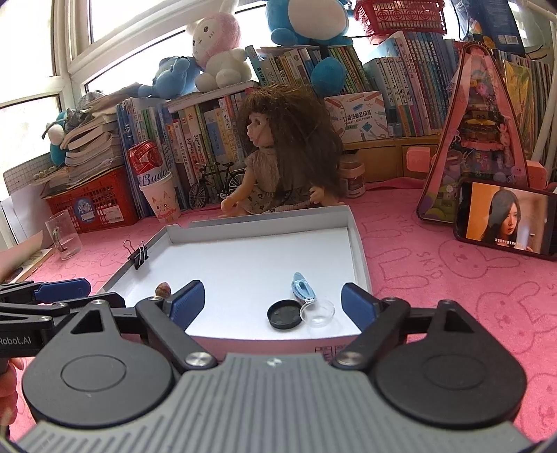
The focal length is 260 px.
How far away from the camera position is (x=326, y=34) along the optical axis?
46.5 cm

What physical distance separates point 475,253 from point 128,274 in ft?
1.50

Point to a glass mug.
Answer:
[64,237]

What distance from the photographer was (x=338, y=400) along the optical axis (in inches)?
1.65

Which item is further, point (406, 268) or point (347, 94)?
point (347, 94)

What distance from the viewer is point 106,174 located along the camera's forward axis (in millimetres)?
537

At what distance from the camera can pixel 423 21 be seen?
0.37 meters

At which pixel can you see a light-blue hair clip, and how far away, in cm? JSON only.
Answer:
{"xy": [304, 288], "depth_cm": 25.8}

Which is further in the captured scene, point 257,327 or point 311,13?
point 311,13

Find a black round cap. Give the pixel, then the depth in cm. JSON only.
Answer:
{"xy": [285, 314], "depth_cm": 23.3}

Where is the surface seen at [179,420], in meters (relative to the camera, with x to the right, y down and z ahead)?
(-0.018, 0.037, 0.035)

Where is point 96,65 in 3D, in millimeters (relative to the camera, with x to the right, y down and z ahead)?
(-644, -564, 643)

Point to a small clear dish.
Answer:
(319, 312)

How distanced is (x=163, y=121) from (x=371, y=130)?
18.04 inches

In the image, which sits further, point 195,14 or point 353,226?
point 195,14

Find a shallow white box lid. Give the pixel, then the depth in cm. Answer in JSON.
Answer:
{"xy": [359, 251], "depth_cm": 26.2}

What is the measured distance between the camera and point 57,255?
50.5cm

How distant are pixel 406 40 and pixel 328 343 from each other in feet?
1.86

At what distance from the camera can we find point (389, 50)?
16.44 inches

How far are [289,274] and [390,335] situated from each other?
0.23 metres

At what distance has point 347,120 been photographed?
467mm

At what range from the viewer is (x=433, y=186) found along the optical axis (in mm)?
307

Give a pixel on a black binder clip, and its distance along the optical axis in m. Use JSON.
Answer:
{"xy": [138, 256], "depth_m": 0.340}
